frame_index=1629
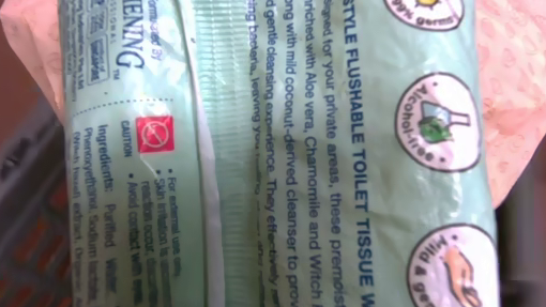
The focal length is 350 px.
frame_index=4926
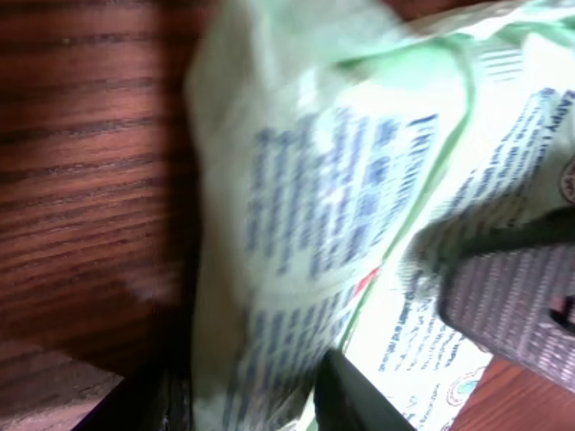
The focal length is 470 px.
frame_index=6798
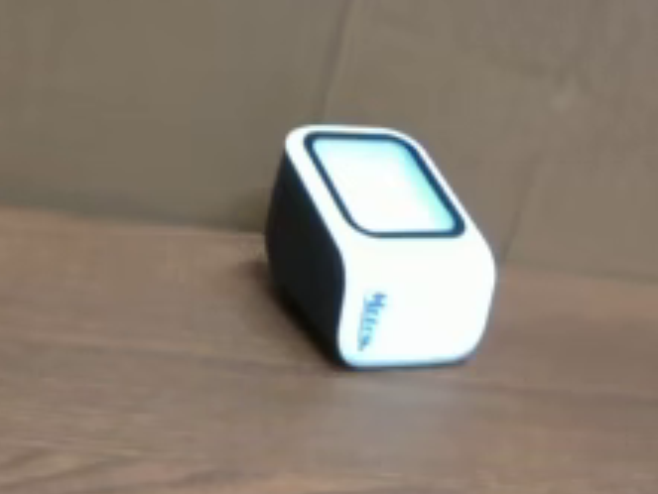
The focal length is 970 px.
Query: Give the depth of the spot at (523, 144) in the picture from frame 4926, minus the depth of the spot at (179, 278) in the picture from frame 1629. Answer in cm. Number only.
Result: 2.7
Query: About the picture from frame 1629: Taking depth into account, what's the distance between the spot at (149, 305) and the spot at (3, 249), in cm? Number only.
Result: 19.1
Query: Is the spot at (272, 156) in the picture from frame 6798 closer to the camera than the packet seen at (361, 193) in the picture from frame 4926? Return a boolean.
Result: False
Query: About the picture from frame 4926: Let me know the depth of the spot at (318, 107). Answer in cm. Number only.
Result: 6.3
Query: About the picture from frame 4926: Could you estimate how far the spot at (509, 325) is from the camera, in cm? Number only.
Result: 8.5
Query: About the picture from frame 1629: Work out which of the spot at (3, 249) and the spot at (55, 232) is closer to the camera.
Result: spot at (3, 249)
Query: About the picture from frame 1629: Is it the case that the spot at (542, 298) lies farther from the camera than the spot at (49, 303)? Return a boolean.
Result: True
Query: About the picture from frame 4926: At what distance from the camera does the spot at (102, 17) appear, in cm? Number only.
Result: 5.9
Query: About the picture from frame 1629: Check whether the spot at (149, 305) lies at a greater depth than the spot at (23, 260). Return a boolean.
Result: False
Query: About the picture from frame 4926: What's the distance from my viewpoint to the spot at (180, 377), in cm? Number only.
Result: 9.3
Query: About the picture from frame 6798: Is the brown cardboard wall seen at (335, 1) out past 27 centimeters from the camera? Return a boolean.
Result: True
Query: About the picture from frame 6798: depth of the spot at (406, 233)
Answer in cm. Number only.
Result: 51.3
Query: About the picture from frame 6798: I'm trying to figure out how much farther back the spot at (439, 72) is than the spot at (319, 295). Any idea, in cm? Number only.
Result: 11.1
